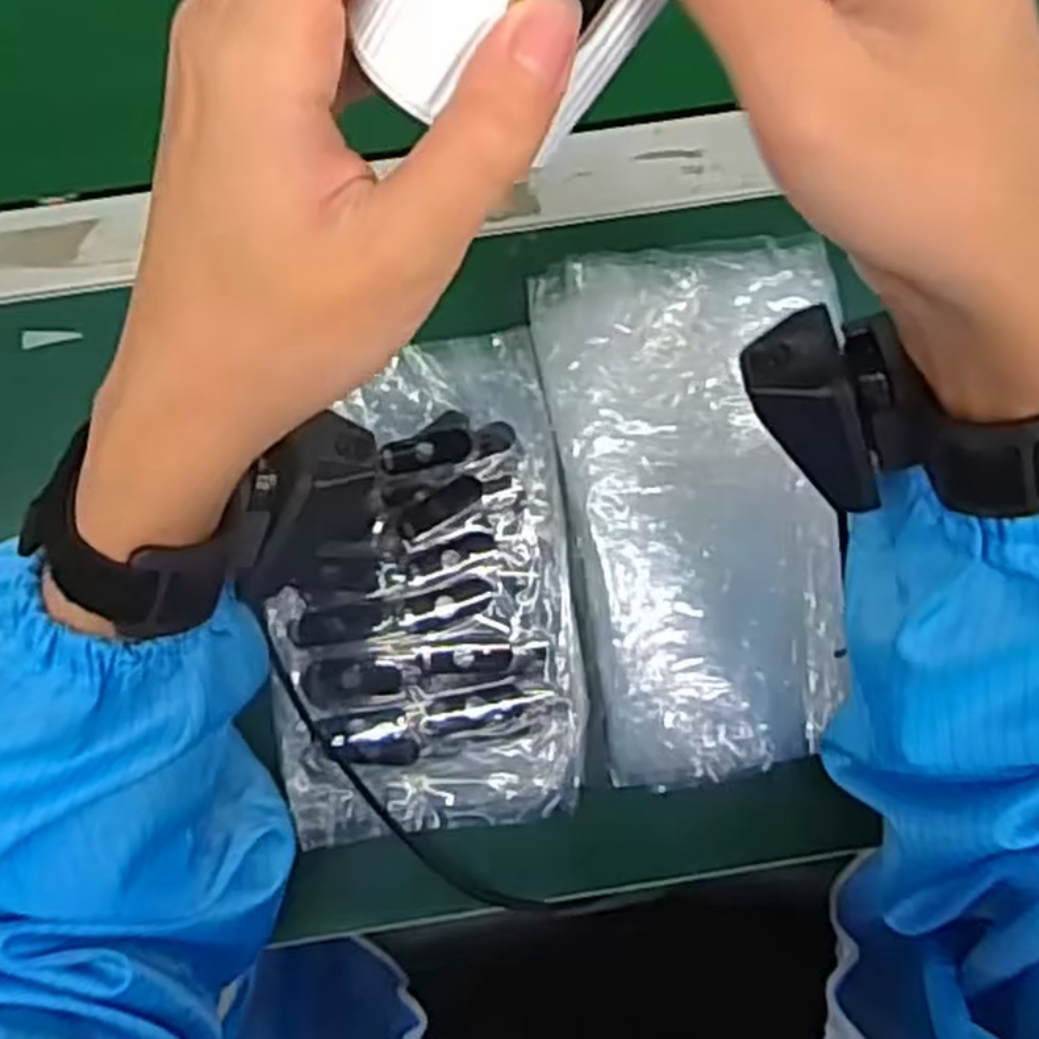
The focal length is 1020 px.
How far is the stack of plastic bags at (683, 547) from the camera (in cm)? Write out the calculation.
Endpoints: (676, 246), (732, 778)
Actual size ≈ 22.8 cm
Apparent size = √((732 - 676)² + (778 - 246)²) = 535 px
Depth = focal length × actual size / apparent size = 1020 × 22.8 / 535 = 43.5 cm
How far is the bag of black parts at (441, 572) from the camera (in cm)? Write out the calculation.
Endpoints: (406, 346), (465, 828)
Actual size ≈ 21.0 cm
Apparent size = √((465 - 406)² + (828 - 346)²) = 486 px
Depth = focal length × actual size / apparent size = 1020 × 21.0 / 486 = 44.1 cm
